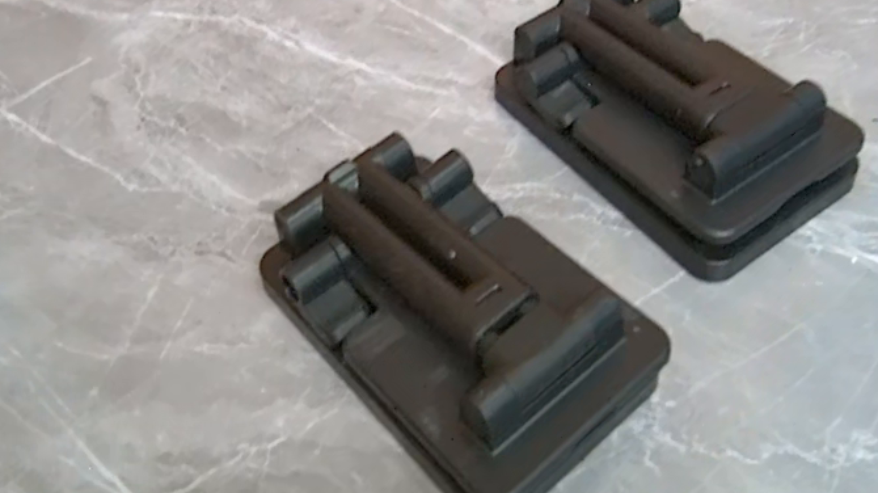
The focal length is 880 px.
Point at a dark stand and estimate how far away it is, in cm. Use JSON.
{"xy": [712, 148], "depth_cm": 25.9}
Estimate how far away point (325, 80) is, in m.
0.347
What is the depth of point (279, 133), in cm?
32.9
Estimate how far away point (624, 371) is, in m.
0.228
